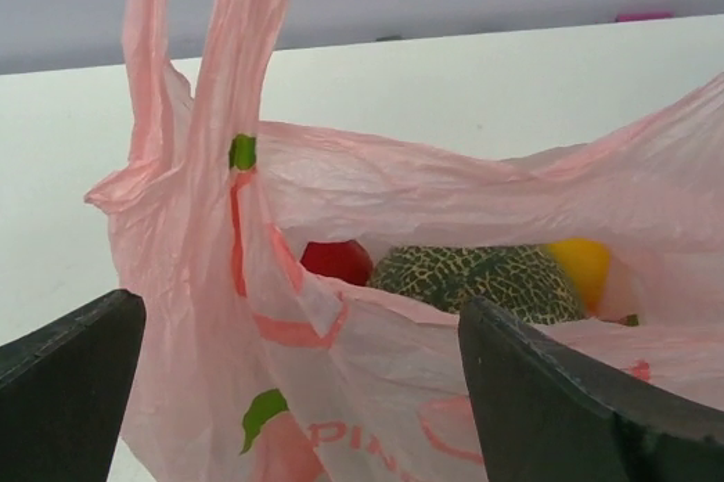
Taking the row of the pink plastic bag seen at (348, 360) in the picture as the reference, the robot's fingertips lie above it.
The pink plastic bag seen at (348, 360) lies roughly 0.06 meters from the fingertips.
